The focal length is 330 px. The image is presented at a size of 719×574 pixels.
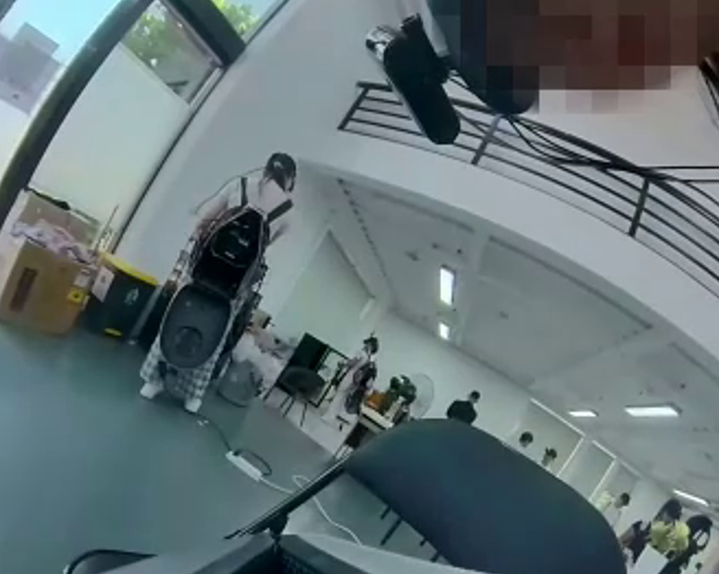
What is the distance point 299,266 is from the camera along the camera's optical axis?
14.372 ft

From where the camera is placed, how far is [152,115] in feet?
7.542

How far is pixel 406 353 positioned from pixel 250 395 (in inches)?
180.04

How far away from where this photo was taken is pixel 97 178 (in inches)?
80.85

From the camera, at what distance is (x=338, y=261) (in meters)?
5.559

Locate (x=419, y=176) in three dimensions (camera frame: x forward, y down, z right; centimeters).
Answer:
(318.6, -101.6, 56.5)

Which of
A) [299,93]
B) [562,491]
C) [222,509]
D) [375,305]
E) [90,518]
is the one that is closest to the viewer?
[562,491]

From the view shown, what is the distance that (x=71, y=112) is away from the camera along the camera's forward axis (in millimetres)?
1725

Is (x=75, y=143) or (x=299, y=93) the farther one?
(x=299, y=93)

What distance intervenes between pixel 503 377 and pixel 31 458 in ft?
22.077

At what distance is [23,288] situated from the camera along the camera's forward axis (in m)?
1.183

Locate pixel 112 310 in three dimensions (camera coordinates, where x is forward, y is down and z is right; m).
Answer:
(1.888, 0.081, -1.677)

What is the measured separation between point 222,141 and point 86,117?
1126 mm

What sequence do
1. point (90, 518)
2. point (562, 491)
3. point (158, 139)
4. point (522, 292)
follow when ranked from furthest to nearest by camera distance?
point (522, 292)
point (158, 139)
point (90, 518)
point (562, 491)

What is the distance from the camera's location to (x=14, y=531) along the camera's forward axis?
0.360 m

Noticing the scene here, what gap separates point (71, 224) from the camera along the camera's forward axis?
1.634 m

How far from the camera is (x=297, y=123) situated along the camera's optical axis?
3.384 metres

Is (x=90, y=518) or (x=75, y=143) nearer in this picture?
(x=90, y=518)

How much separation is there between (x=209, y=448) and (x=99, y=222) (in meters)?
2.039

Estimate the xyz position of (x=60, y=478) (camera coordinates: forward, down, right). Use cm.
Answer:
(61.6, 55.0, -89.2)

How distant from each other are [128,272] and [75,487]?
163.4 cm

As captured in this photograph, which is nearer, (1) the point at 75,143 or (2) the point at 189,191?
(1) the point at 75,143

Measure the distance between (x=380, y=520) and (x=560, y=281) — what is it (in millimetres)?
2904
